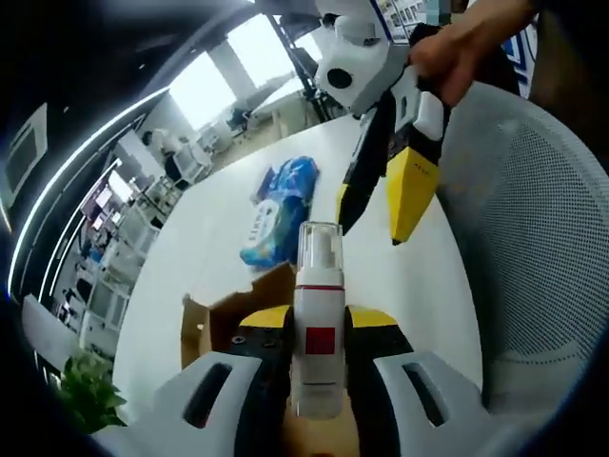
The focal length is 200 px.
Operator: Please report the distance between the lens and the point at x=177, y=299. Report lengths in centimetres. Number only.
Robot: 44
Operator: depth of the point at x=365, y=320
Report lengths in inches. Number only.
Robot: 4
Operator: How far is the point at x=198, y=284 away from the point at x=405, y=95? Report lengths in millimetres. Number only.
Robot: 543
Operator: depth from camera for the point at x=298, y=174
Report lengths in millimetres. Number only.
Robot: 451
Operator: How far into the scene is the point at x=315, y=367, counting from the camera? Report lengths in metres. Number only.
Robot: 0.08
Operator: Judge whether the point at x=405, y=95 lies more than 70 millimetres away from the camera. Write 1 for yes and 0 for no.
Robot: 1
